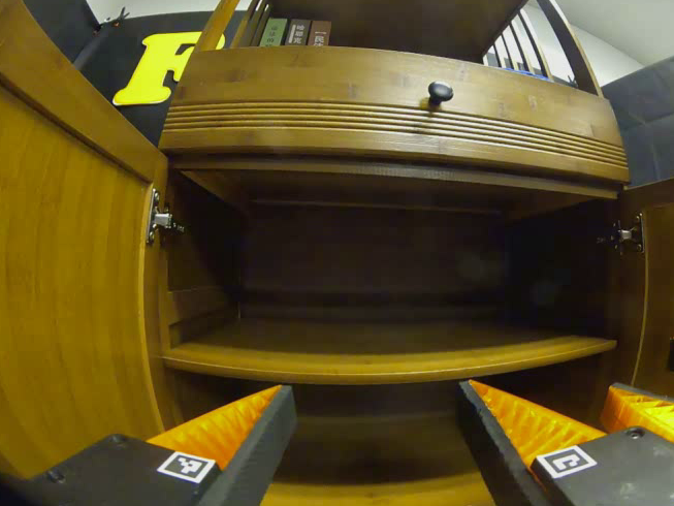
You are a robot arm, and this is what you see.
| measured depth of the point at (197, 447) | 91 millimeters |
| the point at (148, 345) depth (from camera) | 263 millimeters |
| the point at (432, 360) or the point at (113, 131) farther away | The point at (432, 360) |
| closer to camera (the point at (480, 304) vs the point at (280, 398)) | The point at (280, 398) |
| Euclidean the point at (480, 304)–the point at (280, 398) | 623 millimeters |
